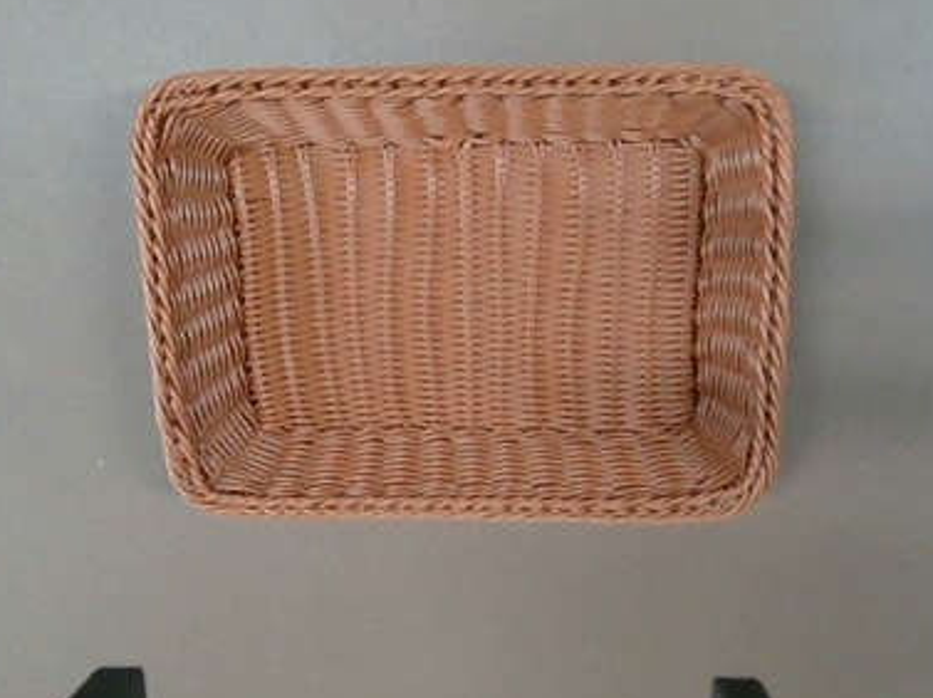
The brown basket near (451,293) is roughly 243 millimeters across.
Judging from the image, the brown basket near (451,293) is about 345 millimeters long.
